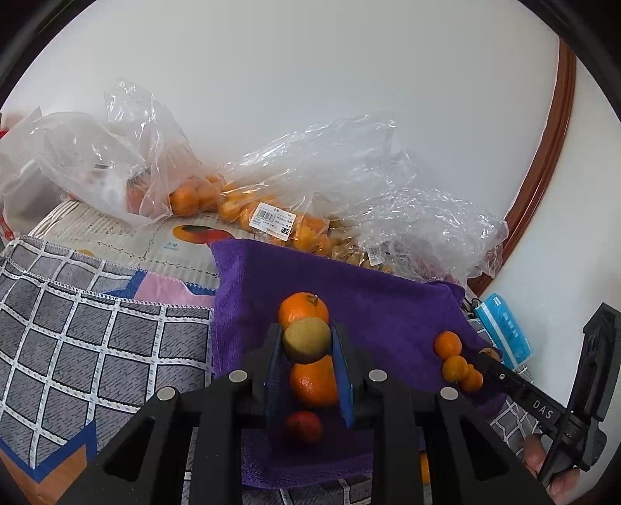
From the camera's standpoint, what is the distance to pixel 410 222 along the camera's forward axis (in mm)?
328

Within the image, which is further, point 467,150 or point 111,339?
point 467,150

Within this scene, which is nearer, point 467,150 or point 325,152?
point 325,152

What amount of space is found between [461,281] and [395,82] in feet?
1.446

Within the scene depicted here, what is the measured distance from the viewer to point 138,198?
204 mm

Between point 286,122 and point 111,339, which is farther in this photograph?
point 286,122

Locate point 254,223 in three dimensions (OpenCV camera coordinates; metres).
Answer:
(-0.068, -0.060, 0.304)

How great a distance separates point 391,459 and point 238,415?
48mm

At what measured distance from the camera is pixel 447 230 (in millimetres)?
317

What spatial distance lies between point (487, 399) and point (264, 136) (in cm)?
49.9

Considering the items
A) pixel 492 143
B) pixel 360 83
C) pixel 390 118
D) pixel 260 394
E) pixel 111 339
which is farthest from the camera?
pixel 492 143

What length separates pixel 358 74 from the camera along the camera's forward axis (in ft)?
0.930

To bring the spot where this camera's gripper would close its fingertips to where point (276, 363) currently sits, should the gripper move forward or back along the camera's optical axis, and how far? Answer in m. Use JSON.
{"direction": "back", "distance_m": 0.039}

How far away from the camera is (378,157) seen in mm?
315

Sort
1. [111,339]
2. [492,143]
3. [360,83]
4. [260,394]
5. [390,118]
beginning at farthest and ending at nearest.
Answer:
[492,143] > [360,83] > [390,118] > [111,339] > [260,394]

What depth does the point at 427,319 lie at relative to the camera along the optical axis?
31.3 cm

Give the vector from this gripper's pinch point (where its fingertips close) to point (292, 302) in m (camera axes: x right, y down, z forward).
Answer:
(-0.011, -0.009, 0.060)

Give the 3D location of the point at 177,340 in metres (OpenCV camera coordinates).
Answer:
(-0.094, 0.051, 0.151)

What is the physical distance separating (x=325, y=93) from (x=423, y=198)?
22.4 centimetres

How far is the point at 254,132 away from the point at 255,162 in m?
0.075

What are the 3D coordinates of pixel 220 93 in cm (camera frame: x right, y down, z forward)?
(-13.2, -27.0, 27.4)

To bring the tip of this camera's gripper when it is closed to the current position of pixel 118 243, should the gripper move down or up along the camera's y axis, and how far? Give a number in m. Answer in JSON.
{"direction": "up", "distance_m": 0.063}

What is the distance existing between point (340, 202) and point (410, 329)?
20.7cm

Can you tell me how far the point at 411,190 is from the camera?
12.76 inches

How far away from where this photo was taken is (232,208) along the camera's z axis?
11.95 inches

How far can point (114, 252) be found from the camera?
0.183 meters

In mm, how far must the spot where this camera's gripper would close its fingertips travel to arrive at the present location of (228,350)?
50
